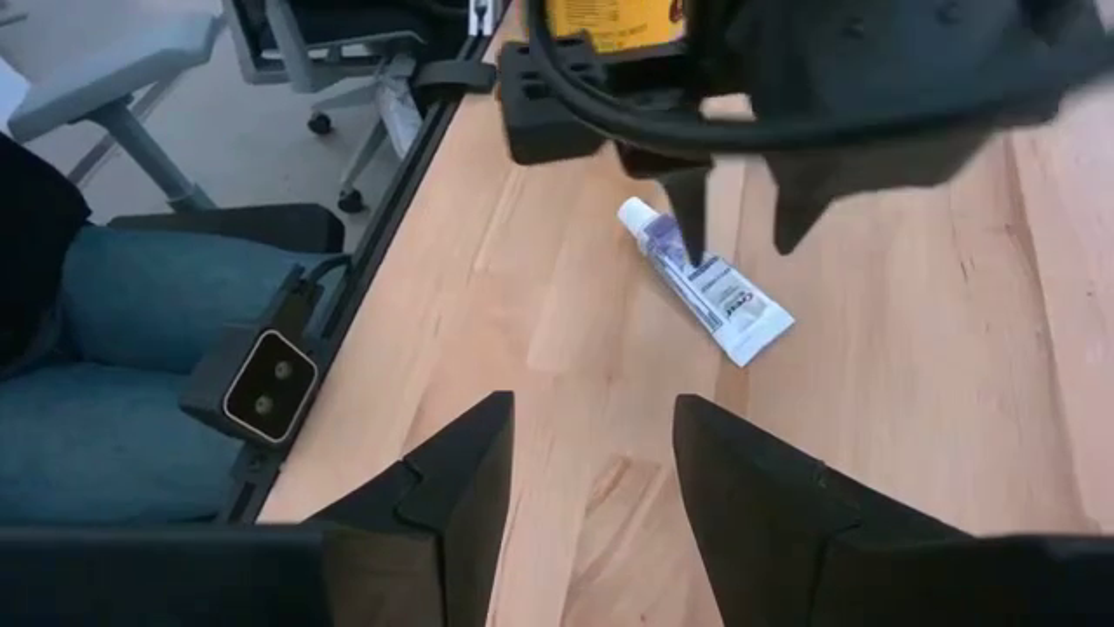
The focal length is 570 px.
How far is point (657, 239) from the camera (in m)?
0.287
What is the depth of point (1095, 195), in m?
0.281
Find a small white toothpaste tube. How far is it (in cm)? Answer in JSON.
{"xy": [740, 316], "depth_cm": 26.4}
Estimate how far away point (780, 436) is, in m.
0.082
